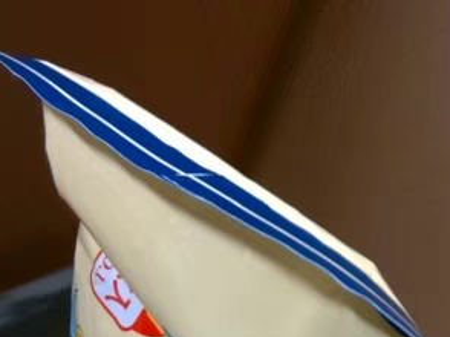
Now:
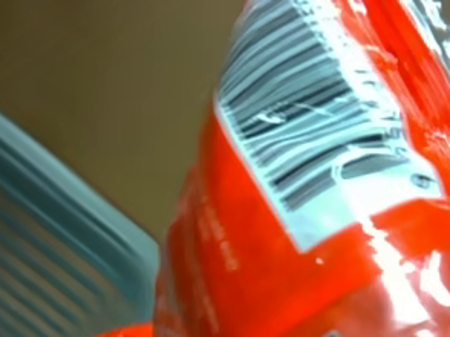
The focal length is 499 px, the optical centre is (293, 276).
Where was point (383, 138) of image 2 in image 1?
moved
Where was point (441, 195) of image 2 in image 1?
moved
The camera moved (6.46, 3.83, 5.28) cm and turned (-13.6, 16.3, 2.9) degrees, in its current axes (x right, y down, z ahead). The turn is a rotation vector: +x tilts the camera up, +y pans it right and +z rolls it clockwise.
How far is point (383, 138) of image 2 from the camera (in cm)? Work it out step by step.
Match in image 1: it moved, so can't triangulate
Depth ≈ 7.3 cm
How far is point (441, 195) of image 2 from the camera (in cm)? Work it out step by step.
Match in image 1: it moved, so can't triangulate
Depth ≈ 7.0 cm
